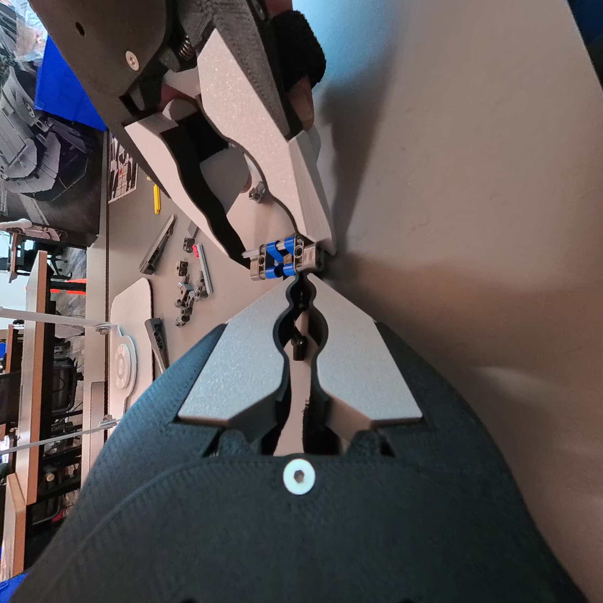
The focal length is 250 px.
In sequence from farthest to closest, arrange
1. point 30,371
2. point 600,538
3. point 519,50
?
point 30,371 → point 519,50 → point 600,538

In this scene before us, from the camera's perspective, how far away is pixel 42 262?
1.347 m

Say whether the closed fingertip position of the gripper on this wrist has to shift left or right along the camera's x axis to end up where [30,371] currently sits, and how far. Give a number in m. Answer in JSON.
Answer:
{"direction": "left", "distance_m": 1.380}

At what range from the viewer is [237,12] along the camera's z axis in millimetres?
81

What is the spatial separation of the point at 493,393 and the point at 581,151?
0.093 meters

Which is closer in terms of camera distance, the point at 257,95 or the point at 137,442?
the point at 137,442

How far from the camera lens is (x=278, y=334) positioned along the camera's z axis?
0.308 ft

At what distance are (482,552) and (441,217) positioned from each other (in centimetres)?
11.5

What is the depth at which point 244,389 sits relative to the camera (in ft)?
0.232

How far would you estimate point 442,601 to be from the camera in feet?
0.119

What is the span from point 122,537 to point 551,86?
18.0 centimetres

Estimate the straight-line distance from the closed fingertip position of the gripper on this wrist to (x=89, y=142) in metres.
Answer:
0.654

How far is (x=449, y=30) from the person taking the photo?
119 millimetres

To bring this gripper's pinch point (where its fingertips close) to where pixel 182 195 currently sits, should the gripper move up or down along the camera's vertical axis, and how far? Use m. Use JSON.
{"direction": "up", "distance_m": 0.047}

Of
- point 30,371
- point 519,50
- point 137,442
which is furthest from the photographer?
point 30,371

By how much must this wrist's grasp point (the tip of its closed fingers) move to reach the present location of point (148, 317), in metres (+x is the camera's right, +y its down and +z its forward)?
(-0.195, 0.036, 0.170)

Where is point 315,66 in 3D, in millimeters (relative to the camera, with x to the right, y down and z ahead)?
(6, -107, 115)

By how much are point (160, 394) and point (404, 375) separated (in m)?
0.069

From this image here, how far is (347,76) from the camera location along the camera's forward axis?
153 mm

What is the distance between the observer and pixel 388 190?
0.438ft

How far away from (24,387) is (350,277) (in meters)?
2.107

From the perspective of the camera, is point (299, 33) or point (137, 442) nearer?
point (137, 442)

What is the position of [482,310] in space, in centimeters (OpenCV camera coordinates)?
(7.5, 0.4, 10.5)

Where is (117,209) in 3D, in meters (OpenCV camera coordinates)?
(-0.324, -0.162, 0.446)

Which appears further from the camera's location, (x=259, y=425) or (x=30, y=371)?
(x=30, y=371)

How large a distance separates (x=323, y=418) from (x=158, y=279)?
12.23 inches

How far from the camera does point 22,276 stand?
4.395m
